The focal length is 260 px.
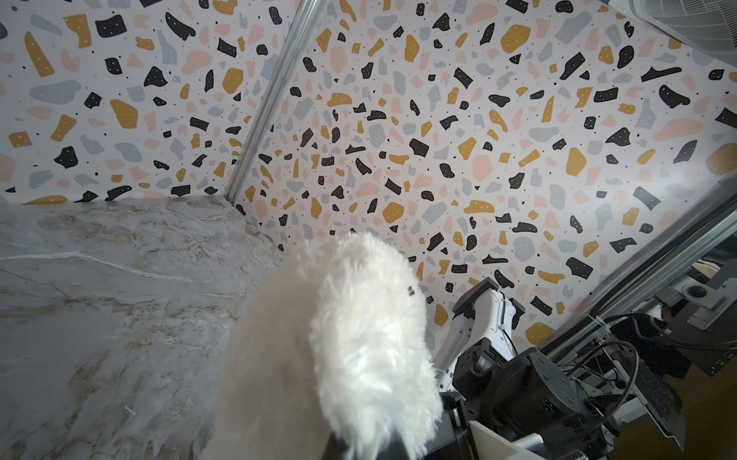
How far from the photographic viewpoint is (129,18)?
0.449m

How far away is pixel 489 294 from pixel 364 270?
492 millimetres

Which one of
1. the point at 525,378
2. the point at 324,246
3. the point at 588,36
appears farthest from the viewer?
the point at 588,36

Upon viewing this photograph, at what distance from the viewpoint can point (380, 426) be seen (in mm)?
67

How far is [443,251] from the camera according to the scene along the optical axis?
76.1 cm

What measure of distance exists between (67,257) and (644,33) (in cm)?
120.4

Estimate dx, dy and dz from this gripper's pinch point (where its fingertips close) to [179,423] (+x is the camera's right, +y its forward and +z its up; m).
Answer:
(-0.262, 0.274, -0.190)

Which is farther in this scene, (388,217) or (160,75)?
(388,217)

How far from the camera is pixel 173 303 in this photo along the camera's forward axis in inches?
19.29

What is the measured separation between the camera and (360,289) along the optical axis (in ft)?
0.306

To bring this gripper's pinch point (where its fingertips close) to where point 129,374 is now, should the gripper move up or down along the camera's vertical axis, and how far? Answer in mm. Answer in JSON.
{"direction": "down", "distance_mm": 129}

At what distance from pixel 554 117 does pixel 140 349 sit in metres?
0.959

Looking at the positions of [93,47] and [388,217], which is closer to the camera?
[93,47]

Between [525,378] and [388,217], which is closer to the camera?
[525,378]

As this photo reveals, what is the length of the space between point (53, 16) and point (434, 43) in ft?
2.396

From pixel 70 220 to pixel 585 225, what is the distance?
1.123m

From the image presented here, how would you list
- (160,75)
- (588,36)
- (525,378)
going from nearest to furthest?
(525,378) < (160,75) < (588,36)

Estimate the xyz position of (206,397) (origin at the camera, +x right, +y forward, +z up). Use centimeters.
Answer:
(-25.0, 40.9, -23.0)

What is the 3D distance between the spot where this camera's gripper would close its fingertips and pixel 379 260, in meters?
0.046

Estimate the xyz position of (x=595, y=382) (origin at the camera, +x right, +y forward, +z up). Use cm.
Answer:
(63.4, 70.5, -35.7)

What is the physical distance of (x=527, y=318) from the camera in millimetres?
722

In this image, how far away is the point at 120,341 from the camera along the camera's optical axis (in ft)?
1.304

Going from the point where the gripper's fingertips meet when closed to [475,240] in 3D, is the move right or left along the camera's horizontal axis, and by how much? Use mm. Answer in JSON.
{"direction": "right", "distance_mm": 317}

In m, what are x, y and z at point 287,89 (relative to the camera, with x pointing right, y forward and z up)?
(-0.233, 0.789, 0.436)

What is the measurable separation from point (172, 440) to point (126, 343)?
159mm

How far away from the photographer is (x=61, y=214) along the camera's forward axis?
490mm

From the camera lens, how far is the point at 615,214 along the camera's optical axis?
62.0 cm
